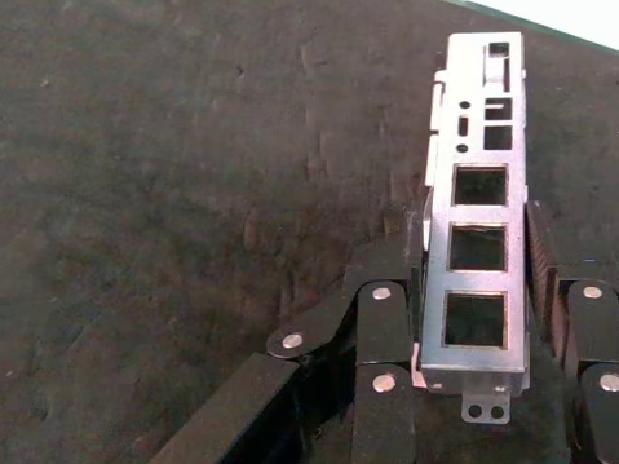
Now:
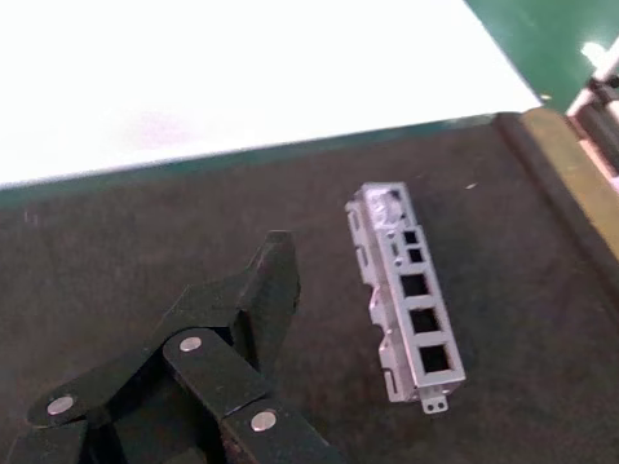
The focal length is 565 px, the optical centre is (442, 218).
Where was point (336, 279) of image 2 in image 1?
[393, 165]
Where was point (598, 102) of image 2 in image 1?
out of view
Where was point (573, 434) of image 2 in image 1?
out of view
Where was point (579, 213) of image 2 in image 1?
out of view
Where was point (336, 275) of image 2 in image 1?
[395, 160]
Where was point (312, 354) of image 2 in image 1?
[310, 254]
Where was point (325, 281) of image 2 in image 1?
[375, 159]
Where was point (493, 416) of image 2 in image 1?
out of view
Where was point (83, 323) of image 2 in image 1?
out of view
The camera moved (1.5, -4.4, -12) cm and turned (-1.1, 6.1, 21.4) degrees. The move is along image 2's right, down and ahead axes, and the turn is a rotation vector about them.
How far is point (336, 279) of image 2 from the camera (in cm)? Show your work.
Match in image 1: (393, 165)
Lens distortion: small
Corrected for the turn = (393, 165) rotated by (1.1, -6.1, -21.4) degrees = (314, 187)
Parallax in y = 187 − 279 = -92 px
Pixels from centre = 187 − 218 = -31 px
Depth = (focal length × move down − pixels from centre × move ahead) / parallax = (565 × (-4.4) − (-31) × (-12)) / (-92) = (-2486 − 372) / (-92) = -2858 / (-92) = 31.1 cm
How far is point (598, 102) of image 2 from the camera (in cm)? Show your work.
Match in image 1: out of view, so can't triangulate
Estimated depth ≈ 117.2 cm
